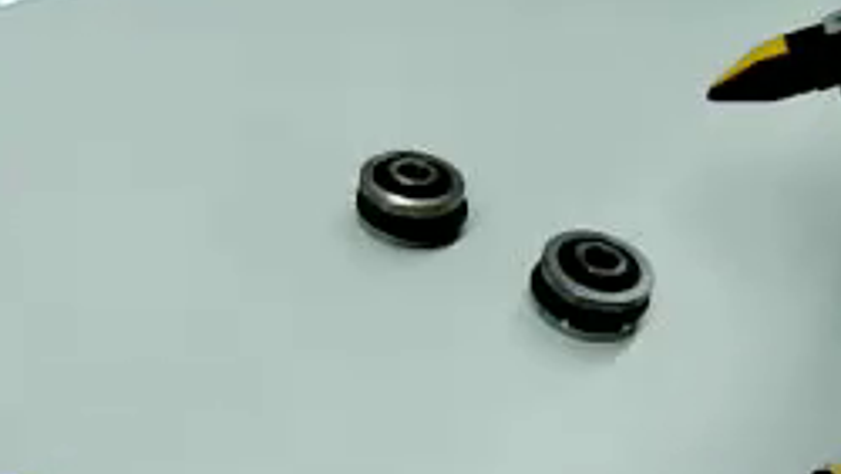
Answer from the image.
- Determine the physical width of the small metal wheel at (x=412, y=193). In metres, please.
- 0.041 m or so.
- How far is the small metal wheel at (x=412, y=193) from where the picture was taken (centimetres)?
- It's roughly 26.8 cm from the lens.
